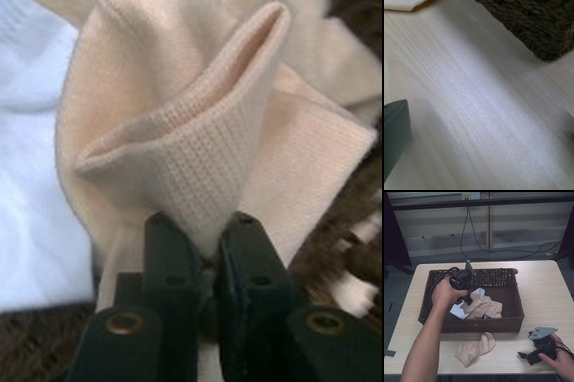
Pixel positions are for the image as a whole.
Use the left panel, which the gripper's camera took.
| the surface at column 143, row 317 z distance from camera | 2.9 inches. |
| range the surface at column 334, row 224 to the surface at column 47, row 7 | 5.6 inches. |
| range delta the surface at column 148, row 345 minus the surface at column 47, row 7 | -4.2 inches. |
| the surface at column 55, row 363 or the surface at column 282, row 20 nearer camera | The surface at column 282, row 20. |
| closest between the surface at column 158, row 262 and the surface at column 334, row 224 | The surface at column 158, row 262. |
